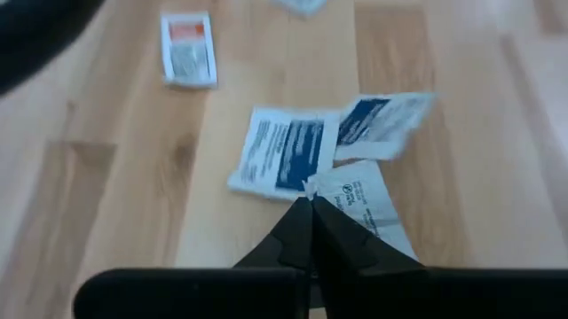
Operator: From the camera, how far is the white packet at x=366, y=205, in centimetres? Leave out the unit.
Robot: 11.0
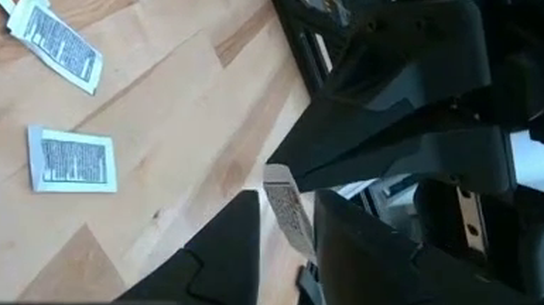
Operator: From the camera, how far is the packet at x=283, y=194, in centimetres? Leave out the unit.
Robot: 14.8
